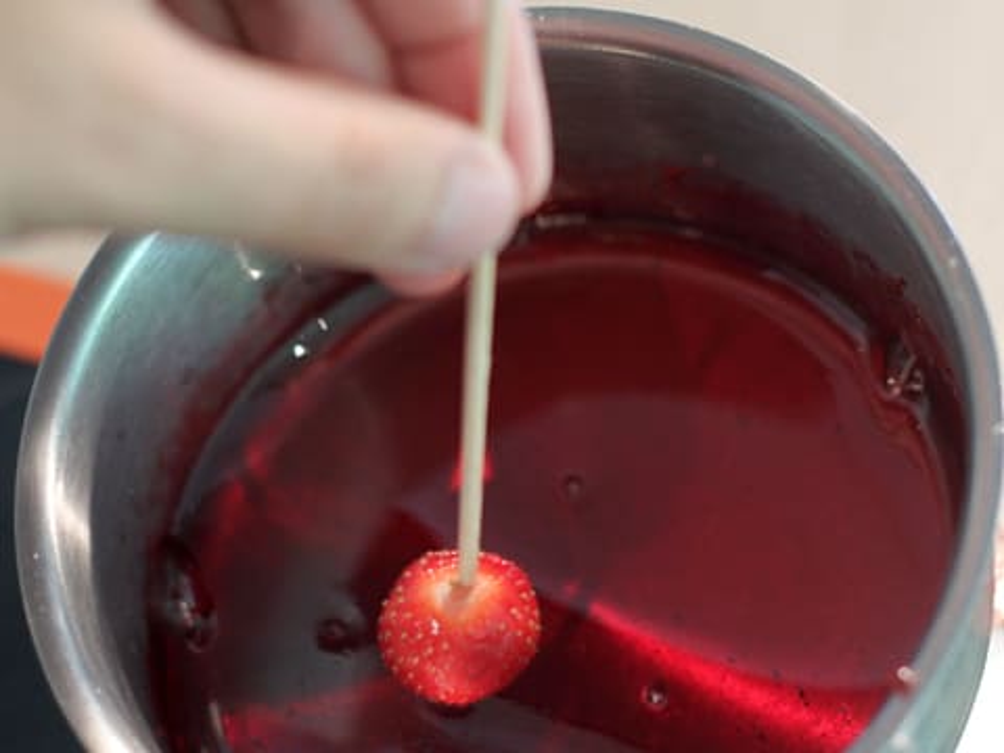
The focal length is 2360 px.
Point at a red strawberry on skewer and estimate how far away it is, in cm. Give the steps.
Position in the image: (459, 628)
Endpoints: (381, 649), (538, 607)
Apparent span = √((538 - 381)² + (649 - 607)²) = 163 px
Actual span ≈ 2.7 cm
Depth = focal length × actual span / apparent span = 2360 × 2.7 / 163 = 39.1 cm
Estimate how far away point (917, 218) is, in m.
0.37
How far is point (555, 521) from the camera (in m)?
0.43
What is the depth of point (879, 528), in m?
0.41
